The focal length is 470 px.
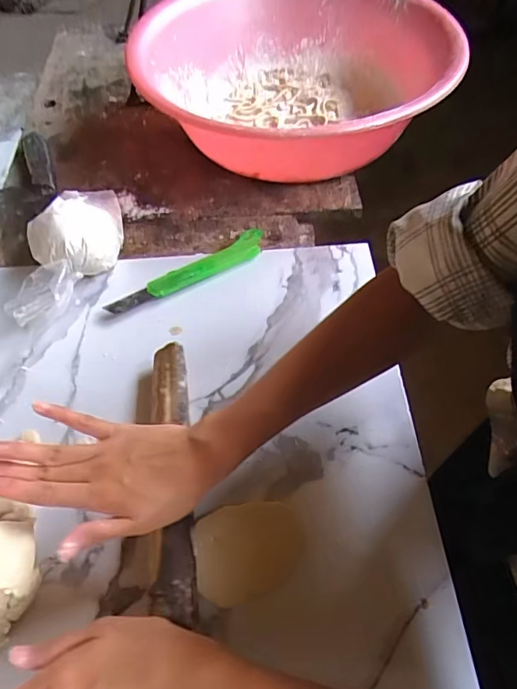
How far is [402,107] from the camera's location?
499 mm

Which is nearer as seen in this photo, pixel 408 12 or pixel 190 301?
pixel 190 301

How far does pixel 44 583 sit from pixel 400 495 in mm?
291

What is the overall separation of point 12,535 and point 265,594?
18.8 centimetres

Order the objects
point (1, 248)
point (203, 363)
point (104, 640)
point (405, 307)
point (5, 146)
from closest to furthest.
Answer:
point (104, 640) < point (405, 307) < point (203, 363) < point (1, 248) < point (5, 146)

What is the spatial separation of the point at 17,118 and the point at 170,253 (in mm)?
2187

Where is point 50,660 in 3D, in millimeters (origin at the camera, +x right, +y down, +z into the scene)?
(-126, 191, 283)

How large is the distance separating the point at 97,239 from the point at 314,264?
23.5 centimetres

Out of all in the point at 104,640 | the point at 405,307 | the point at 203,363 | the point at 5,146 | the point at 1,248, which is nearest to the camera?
the point at 104,640

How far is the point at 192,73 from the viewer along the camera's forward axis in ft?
2.25

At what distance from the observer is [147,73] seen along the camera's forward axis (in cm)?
60.4

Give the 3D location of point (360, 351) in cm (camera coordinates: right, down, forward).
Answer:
(7.6, 0.5, 34.7)

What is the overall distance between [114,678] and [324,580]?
0.530 ft

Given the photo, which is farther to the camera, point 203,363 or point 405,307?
point 203,363

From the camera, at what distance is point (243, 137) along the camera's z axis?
49.5cm

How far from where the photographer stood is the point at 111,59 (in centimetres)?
81.1

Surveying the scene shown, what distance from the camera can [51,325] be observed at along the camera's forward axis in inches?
19.61

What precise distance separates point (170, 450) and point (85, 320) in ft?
0.71

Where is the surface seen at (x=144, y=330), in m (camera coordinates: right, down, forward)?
(-0.116, -0.014, 0.485)

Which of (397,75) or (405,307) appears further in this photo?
(397,75)

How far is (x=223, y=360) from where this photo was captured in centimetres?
46.5

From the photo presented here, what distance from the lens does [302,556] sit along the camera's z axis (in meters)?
0.37

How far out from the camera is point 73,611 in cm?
35.2
